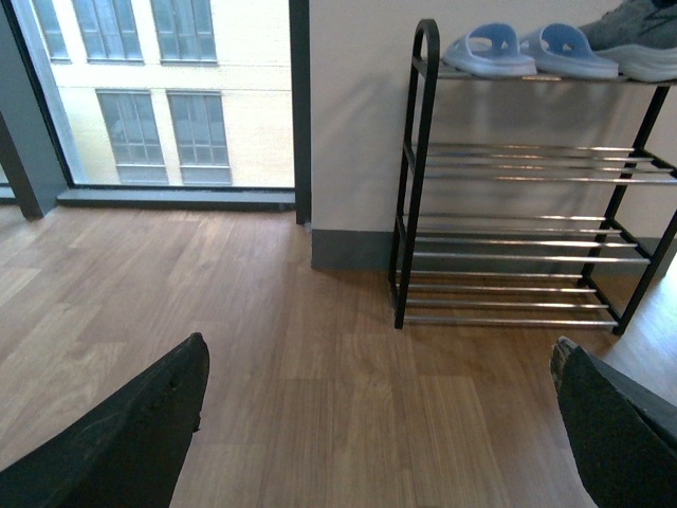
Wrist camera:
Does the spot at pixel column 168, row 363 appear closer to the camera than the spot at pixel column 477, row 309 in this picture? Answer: Yes
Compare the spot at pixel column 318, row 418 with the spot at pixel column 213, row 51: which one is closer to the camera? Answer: The spot at pixel column 318, row 418
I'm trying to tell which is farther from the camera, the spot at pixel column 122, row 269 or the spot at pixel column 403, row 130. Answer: The spot at pixel column 122, row 269
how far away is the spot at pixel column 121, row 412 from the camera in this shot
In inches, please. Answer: 2.9 in
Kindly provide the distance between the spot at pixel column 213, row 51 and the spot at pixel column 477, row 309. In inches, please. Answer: 41.2 in
